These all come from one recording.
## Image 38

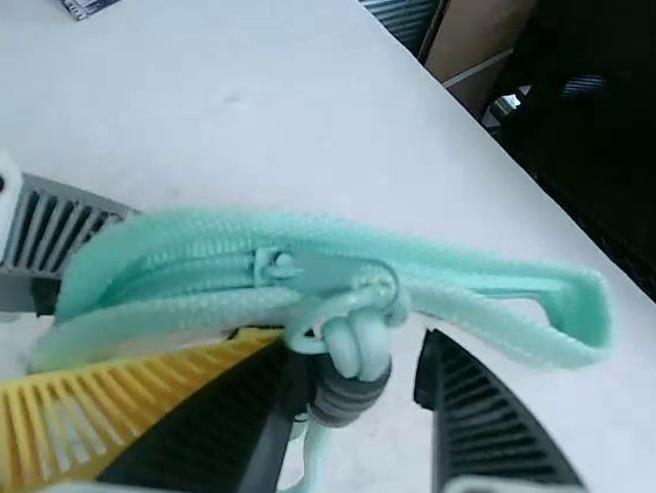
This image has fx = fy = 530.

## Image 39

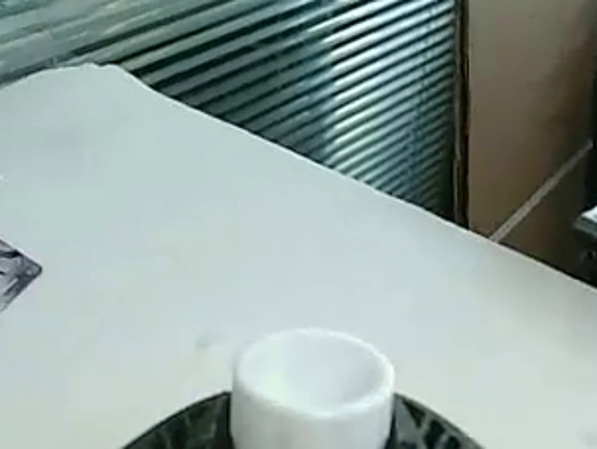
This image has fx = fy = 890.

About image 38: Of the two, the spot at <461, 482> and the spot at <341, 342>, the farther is the spot at <341, 342>.
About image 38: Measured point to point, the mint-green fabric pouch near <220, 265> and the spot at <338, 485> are nine inches apart.
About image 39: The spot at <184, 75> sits forty inches from the camera.
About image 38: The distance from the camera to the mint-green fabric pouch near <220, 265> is four inches.
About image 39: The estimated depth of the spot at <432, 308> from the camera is twenty-two inches.
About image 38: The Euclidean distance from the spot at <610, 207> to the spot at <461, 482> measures twenty-four inches.
